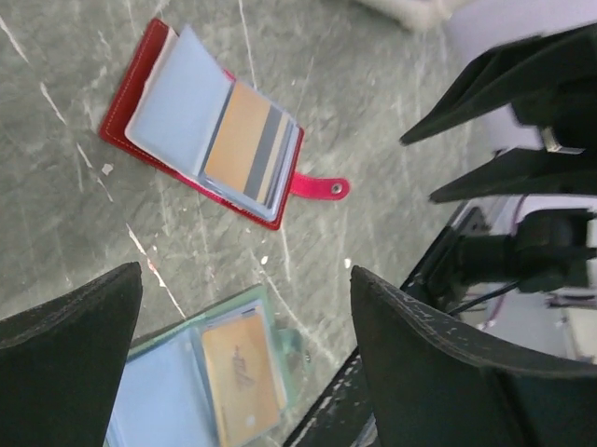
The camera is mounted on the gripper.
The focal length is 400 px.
| proximity winner the point at 552,339 vs the point at 265,164 | the point at 265,164 |
| the point at 205,331 depth estimate | 27.9 cm |
| more distant: the point at 395,50 or the point at 228,136 | the point at 395,50 |
